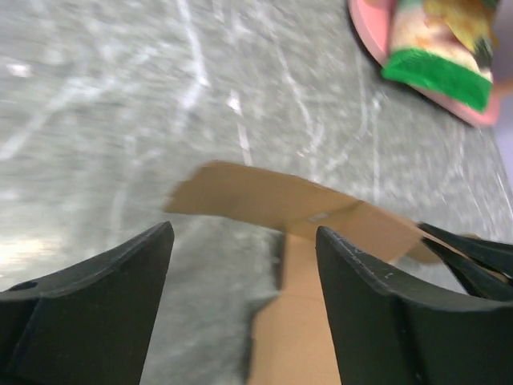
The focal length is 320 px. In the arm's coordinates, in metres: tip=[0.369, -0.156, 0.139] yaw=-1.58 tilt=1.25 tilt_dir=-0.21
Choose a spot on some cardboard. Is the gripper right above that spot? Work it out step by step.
Cardboard: pixel (292, 345)
Going straight down, the gripper lands at: (168, 257)
Offset right in the picture ≈ 0.124 m
Offset up in the picture ≈ -0.072 m
Picture right, in the arm's axes = (cos(yaw), sin(yaw)) = (cos(-1.58), sin(-1.58)) = (-0.009, -1.000)
Picture up, in the arm's axes = (-sin(yaw), cos(yaw)) = (1.000, -0.009)
Move = offset right * picture right + offset up * picture up = 0.124 * (-0.009, -1.000) + (-0.072) * (1.000, -0.009) = (-0.073, -0.123) m
Target = tip + move = (0.369, -0.156) + (-0.073, -0.123) = (0.296, -0.279) m
Length of the move = sqrt((-0.073)^2 + (-0.123)^2) = 0.143 m
Lined up (within 0.02 m)? 0.143 >= 0.02, so no
